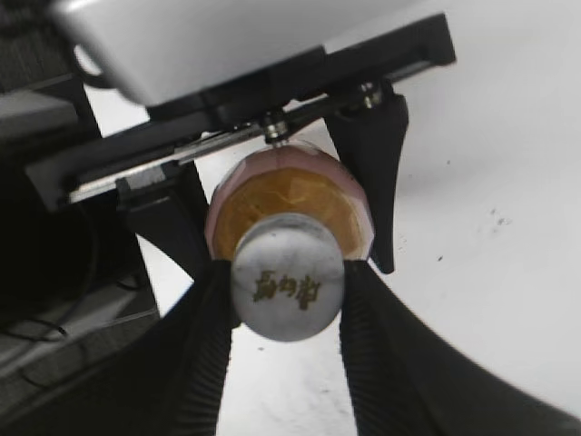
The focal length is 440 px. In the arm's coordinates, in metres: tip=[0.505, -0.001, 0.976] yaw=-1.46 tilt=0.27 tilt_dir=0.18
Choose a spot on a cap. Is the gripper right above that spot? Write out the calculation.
Cap: pixel (286, 289)
Where the gripper would land: (288, 294)
Gap right in the picture ≈ 0.000 m
Gap up in the picture ≈ 0.005 m
Picture right, in the arm's axes = (cos(yaw), sin(yaw)) = (cos(-1.46), sin(-1.46)) = (0.111, -0.994)
Picture up, in the arm's axes = (-sin(yaw), cos(yaw)) = (0.994, 0.111)
Move = gap right × picture right + gap up × picture up = 0.000 × (0.111, -0.994) + 0.005 × (0.994, 0.111) = (0.005, 0.001) m
Target = tip + move = (0.505, -0.001) + (0.005, 0.001) = (0.510, 0.000) m
Distance to move = √(0.005² + 0.001²) = 0.005 m
Lined up (within 0.02 m)? 0.005 < 0.02, so yes
